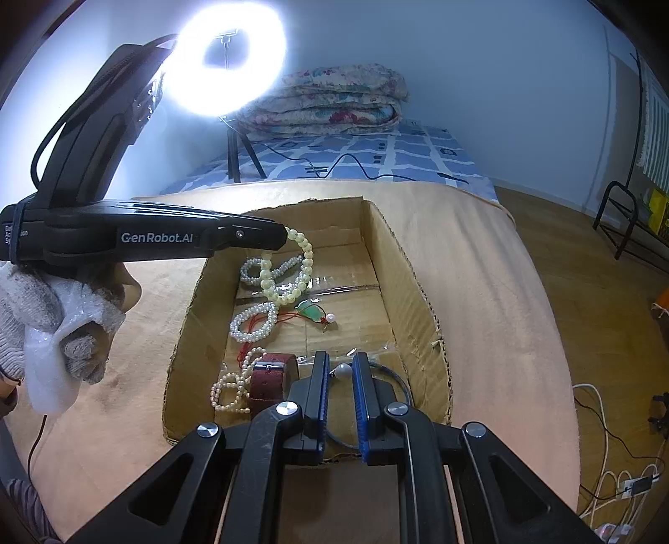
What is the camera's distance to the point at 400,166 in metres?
0.593

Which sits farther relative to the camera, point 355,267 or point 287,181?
point 287,181

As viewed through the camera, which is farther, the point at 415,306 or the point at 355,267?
the point at 355,267

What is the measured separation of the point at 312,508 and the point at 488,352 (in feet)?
0.644

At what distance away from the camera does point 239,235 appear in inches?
5.49

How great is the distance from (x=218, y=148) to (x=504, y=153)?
1581 millimetres

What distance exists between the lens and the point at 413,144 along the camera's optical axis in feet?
2.624

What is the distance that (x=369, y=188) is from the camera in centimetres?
45.7

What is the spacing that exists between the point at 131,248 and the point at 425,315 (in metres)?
0.172

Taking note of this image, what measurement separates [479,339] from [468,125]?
149.6 cm

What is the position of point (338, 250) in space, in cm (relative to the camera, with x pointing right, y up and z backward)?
(0.3, 5.0, -31.4)

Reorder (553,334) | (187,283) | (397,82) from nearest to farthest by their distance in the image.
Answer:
(553,334), (187,283), (397,82)

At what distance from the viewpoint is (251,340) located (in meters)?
0.224

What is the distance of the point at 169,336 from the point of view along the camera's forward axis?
24.2 centimetres

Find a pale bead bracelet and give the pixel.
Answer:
(289,272)

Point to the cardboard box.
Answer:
[418,293]

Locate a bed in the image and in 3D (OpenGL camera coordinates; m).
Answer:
(376, 155), at (0.123, 0.404, -0.685)

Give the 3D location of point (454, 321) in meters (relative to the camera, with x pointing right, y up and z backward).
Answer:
(0.117, -0.030, -0.234)

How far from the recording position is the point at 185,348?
0.529 feet

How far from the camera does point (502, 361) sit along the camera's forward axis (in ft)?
0.643
